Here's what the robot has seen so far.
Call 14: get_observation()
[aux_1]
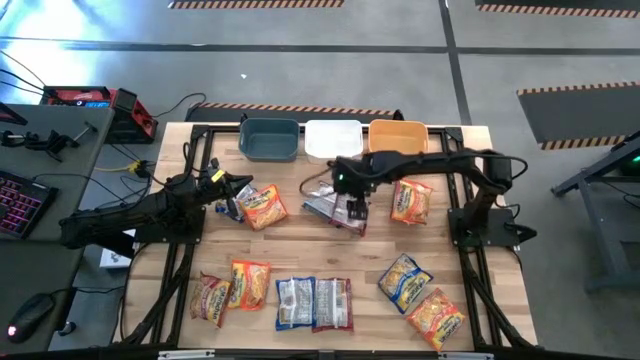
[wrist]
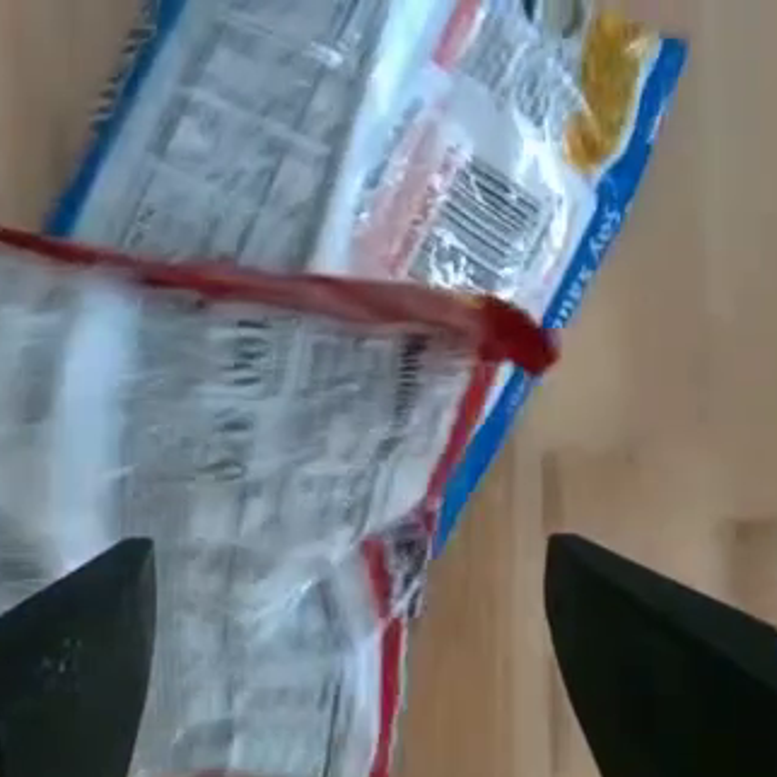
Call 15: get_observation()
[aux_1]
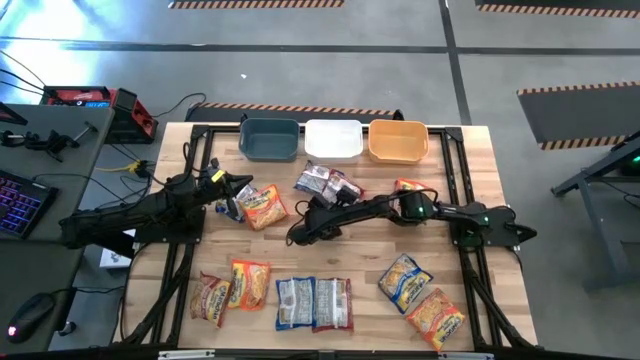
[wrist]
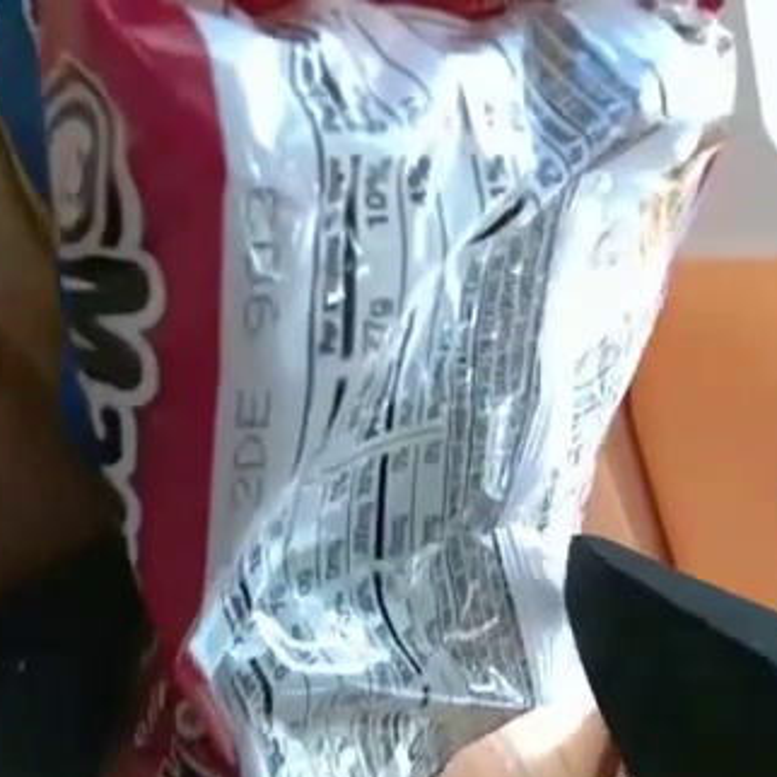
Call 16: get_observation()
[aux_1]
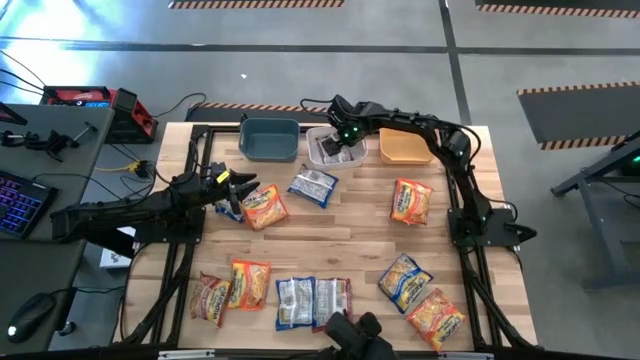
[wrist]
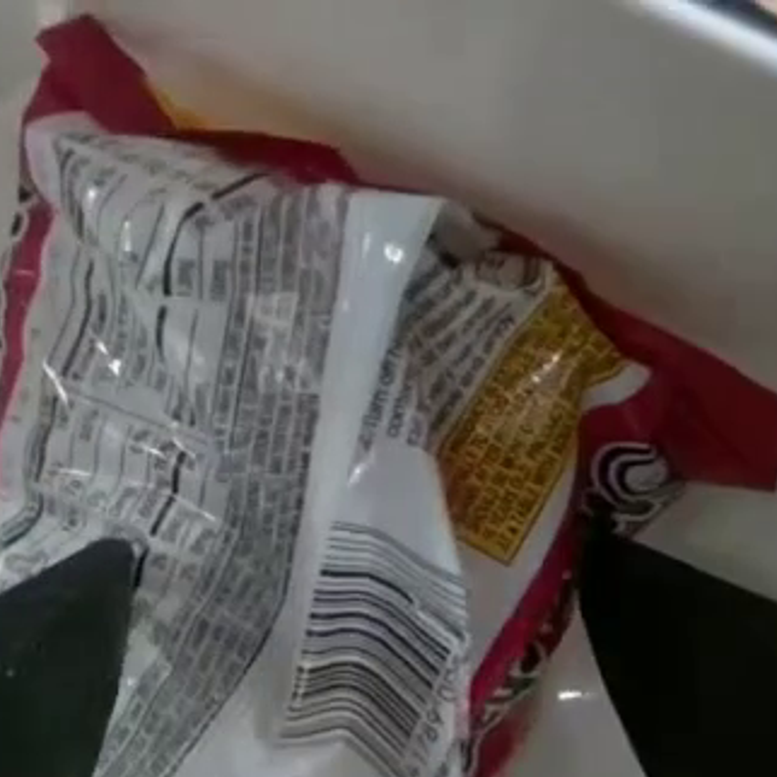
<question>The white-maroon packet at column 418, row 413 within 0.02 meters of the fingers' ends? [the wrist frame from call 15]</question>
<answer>nope</answer>
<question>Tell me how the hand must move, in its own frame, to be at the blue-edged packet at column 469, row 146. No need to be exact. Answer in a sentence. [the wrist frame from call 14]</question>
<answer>Move 0.03 meters to the right, 0.06 meters up and 0.08 meters forward.</answer>
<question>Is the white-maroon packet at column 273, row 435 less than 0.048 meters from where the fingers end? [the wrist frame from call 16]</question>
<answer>yep</answer>
